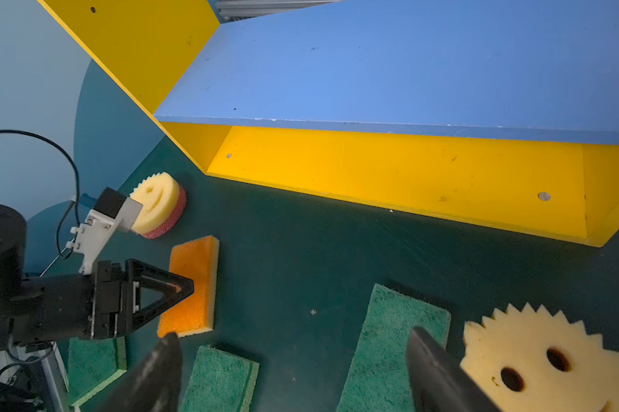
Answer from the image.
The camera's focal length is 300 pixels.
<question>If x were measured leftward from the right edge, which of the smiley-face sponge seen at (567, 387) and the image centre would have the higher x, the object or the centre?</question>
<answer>The centre.</answer>
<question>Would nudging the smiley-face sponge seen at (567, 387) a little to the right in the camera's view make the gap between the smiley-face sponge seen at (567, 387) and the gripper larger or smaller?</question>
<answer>Larger.</answer>
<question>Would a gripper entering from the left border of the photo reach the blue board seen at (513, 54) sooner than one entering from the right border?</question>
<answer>No.</answer>
